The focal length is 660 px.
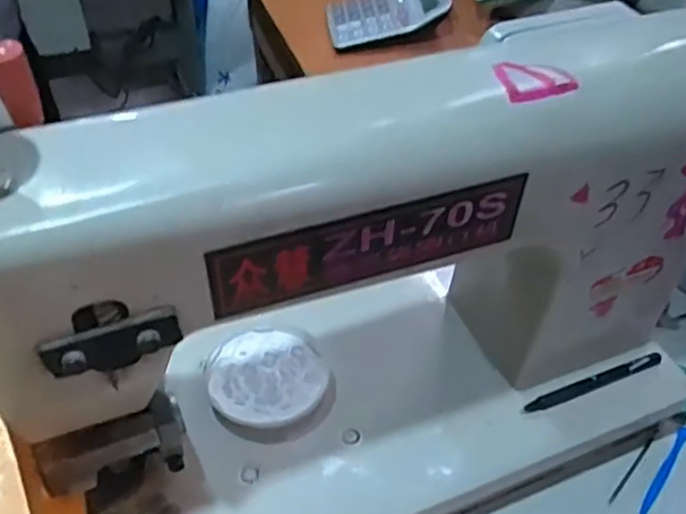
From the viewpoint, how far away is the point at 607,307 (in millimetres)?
460

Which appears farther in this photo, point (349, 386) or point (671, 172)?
point (349, 386)

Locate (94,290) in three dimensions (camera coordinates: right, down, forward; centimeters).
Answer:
(-10.6, 1.5, 28.2)

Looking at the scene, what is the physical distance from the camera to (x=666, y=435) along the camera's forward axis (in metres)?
0.53

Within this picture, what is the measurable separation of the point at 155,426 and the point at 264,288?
5.12 inches

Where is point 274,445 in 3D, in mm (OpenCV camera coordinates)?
(-48, 132, 455)

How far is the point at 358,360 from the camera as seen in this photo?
0.51m

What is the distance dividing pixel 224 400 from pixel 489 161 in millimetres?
263

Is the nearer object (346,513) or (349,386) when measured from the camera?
(346,513)

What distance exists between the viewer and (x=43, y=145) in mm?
291

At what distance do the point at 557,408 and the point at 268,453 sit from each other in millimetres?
213

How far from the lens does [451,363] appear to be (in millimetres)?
513

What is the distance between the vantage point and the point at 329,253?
12.50 inches

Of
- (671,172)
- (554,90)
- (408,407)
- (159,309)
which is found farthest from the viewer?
(408,407)

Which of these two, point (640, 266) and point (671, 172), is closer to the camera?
point (671, 172)

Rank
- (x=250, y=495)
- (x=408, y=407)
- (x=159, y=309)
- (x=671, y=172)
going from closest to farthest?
(x=159, y=309), (x=671, y=172), (x=250, y=495), (x=408, y=407)

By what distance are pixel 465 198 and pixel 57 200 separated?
0.19 meters

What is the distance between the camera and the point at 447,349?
0.52 m

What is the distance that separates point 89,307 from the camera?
11.28 inches

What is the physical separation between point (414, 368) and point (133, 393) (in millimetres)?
227

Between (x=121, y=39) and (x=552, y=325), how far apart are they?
2018 mm

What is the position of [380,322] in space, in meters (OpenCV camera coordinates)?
(0.031, 0.054, 0.539)

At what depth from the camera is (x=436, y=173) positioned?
319 millimetres
